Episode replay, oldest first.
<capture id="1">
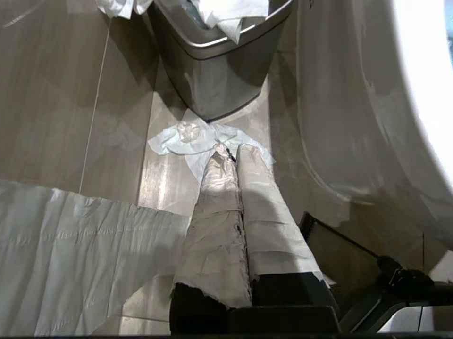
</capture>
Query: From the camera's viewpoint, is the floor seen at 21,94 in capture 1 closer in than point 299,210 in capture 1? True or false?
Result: True
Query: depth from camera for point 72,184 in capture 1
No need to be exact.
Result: 354 mm
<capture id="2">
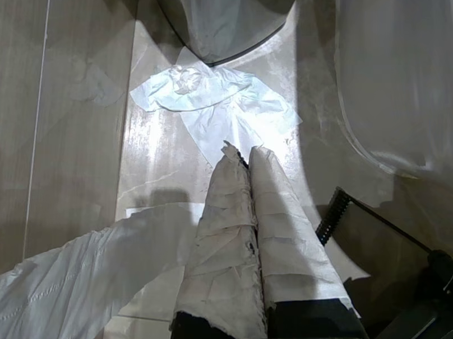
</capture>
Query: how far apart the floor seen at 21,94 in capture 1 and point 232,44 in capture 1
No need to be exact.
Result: 277 mm
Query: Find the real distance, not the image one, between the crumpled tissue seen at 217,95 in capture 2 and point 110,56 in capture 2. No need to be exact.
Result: 185 mm
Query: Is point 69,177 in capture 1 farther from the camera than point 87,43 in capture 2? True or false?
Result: False
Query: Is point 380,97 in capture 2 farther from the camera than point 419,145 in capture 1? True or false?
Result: True
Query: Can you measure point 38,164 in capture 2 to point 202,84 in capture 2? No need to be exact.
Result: 340 mm
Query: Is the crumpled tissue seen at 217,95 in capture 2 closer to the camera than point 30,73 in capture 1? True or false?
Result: False
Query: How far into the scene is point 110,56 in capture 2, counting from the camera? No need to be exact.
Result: 499 mm
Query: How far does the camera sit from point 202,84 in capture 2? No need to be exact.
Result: 608 mm
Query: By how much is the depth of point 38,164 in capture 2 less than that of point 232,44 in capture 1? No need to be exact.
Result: 103 mm
